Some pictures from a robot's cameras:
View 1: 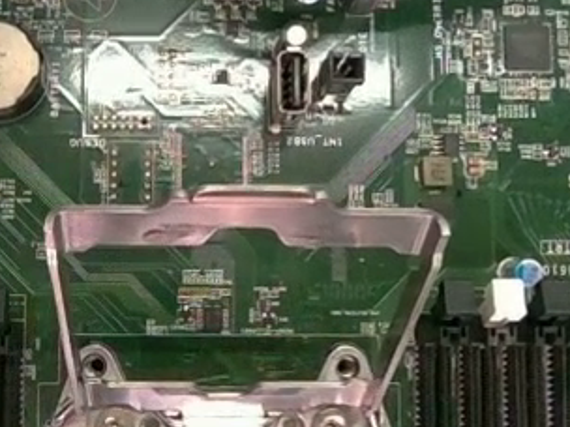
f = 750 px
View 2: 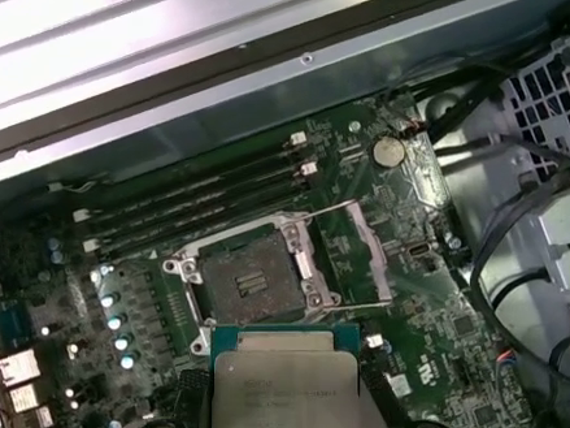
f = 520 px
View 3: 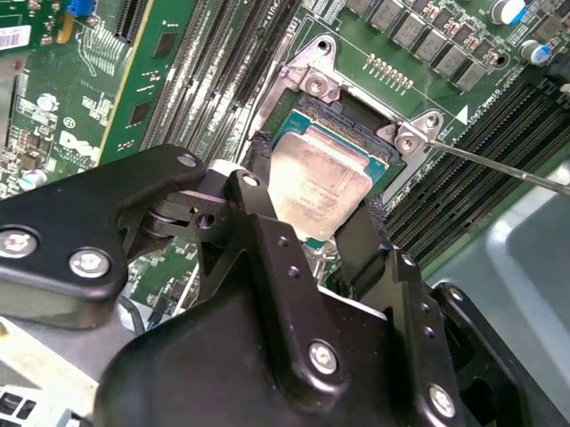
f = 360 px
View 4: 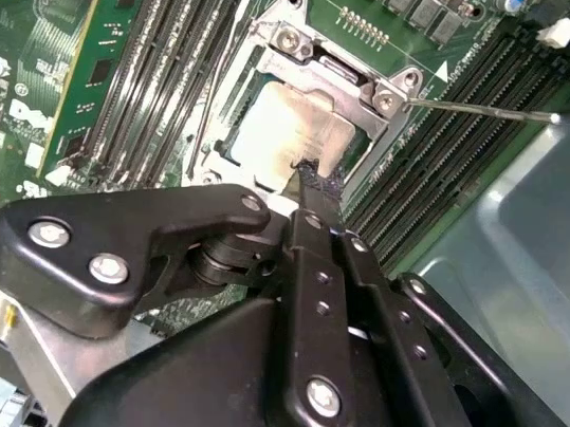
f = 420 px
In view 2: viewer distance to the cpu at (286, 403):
15.3 cm
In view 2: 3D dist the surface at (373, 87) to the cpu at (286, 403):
23.0 cm
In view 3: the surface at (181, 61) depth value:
14.1 cm
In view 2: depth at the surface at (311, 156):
34.2 cm
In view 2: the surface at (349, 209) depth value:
34.3 cm
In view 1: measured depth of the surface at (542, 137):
18.3 cm
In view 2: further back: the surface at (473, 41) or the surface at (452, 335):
the surface at (452, 335)
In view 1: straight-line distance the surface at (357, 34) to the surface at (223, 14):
3.1 cm
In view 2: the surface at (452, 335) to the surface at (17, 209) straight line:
28.6 cm
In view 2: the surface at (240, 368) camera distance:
15.2 cm
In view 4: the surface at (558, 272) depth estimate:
14.9 cm
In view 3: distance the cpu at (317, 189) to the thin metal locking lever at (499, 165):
6.4 cm
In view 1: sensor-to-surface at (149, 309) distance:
16.2 cm
